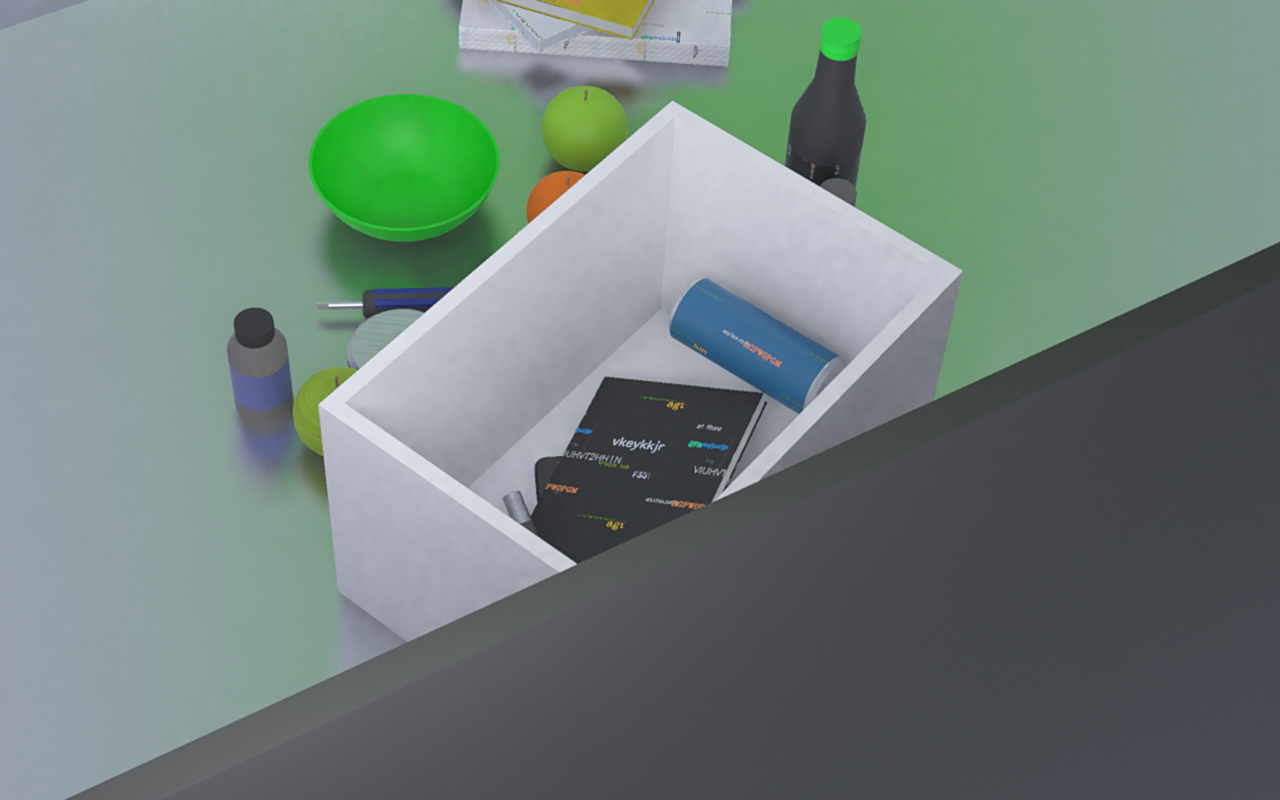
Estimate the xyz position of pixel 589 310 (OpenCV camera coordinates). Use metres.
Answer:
(-0.039, -0.068, 1.772)

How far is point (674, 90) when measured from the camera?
2.048m

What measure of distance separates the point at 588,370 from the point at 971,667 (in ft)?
1.845

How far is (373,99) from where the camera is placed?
1.952 meters

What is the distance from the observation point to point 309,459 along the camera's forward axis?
1777 mm

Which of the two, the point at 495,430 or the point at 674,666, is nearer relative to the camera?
the point at 674,666

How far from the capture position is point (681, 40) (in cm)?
205.1

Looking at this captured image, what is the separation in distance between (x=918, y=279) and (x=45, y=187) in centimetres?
76.2

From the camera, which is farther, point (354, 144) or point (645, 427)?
point (354, 144)

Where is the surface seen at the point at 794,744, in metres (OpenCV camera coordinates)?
(0.086, 0.193, 1.296)

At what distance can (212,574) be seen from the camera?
170.8cm

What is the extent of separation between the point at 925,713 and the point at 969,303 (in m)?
0.610

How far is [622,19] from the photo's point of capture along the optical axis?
2022 mm

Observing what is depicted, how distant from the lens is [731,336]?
1730 mm

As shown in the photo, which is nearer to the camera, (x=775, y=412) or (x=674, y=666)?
(x=674, y=666)

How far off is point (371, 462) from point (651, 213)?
353mm

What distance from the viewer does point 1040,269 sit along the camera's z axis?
1932mm
